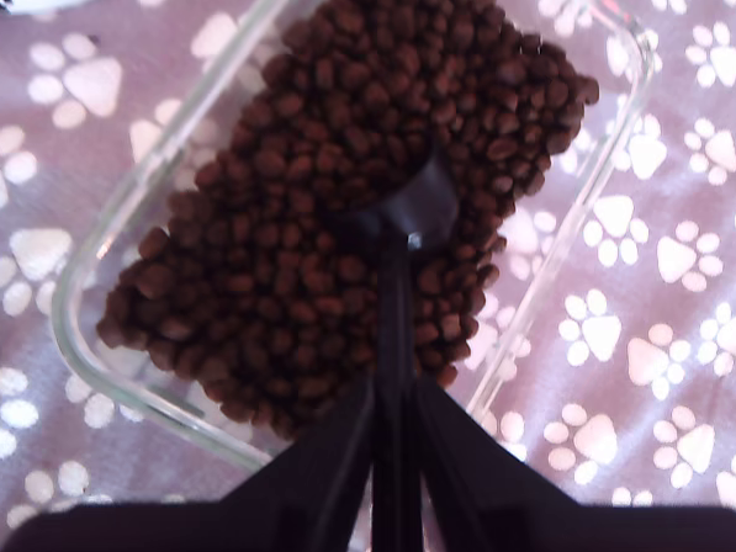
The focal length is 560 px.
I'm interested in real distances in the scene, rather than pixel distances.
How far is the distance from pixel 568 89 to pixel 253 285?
129 mm

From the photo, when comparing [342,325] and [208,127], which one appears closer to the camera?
[342,325]

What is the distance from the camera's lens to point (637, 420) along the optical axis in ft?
0.79

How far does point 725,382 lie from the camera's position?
254 mm

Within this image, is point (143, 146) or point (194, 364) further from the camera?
point (143, 146)

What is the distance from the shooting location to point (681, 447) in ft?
0.81

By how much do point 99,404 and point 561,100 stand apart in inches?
7.47

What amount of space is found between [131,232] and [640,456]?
222 millimetres

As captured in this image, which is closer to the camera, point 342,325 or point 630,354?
point 342,325

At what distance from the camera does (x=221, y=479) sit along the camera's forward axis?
20.1cm

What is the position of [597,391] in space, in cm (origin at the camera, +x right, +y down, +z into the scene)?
(9.9, 5.0, 23.8)

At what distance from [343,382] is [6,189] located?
133 millimetres

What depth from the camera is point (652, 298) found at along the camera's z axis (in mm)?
249

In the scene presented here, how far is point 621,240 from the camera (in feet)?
0.81

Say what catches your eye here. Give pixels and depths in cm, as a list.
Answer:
- cat food [291,259]: 17.6 cm

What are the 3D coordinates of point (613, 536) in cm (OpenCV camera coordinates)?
(2.3, 2.5, 5.3)

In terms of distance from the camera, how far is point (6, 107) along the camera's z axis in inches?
7.72

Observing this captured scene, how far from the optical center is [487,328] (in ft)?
0.75
